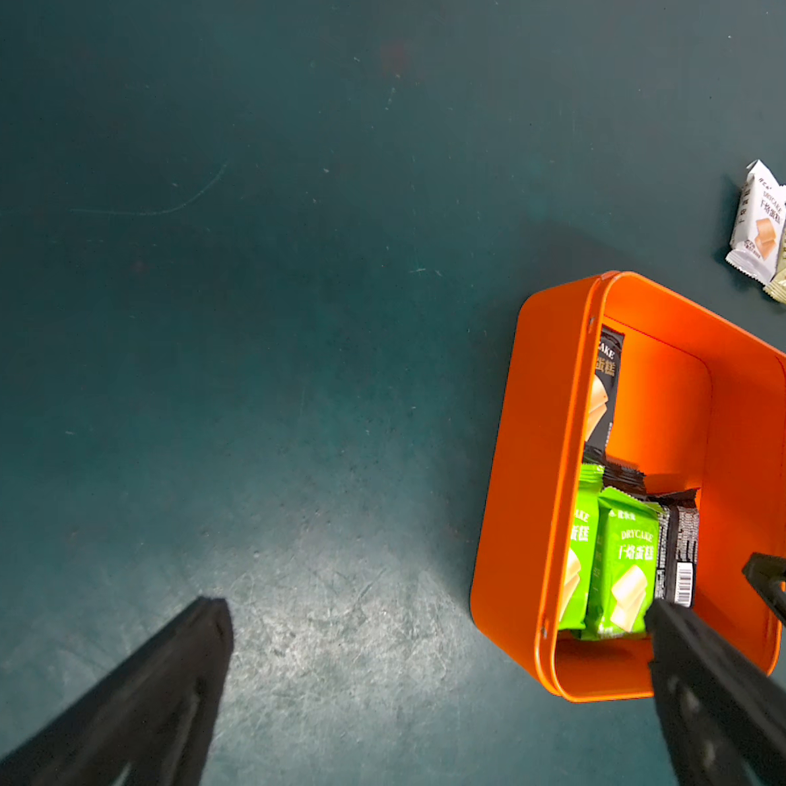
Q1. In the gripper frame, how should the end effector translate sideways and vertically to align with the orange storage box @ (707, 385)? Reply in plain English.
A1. In the tool frame, pointing the fingers straight at the orange storage box @ (707, 385) calls for a shift of 19.2 cm to the right and 5.9 cm down.

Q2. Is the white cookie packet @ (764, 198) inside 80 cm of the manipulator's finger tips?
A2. Yes

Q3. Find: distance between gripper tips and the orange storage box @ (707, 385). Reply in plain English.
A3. Distance from the fingertips to the orange storage box @ (707, 385): 29.8 cm.

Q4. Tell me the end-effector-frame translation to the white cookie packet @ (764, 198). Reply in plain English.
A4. It's 25.4 cm to the right, 5.0 cm up and 30.7 cm forward.

